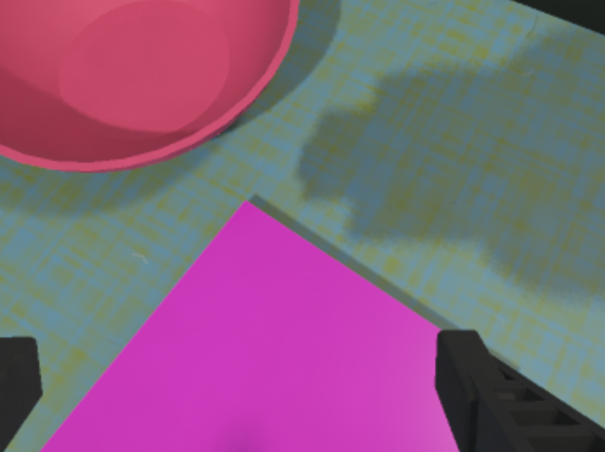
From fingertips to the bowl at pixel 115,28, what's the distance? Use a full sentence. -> The gap from the gripper tips to the bowl is around 20.3 centimetres.
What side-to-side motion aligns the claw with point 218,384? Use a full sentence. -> Laterally, point 218,384 lies away from the gripper tips by 1.6 centimetres to the left.
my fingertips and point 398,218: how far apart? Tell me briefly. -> The distance from the fingertips to point 398,218 is 13.1 centimetres.
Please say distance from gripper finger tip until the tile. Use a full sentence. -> The straight-line distance between the gripper tips and the tile is 10.0 centimetres.
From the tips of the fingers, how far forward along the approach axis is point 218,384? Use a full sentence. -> Projected onto the approach axis, the distance from the fingertips to point 218,384 comes to 8.3 centimetres.
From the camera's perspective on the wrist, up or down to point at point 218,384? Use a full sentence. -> Seen from the hand camera, aiming at point 218,384 calls for a shift down.
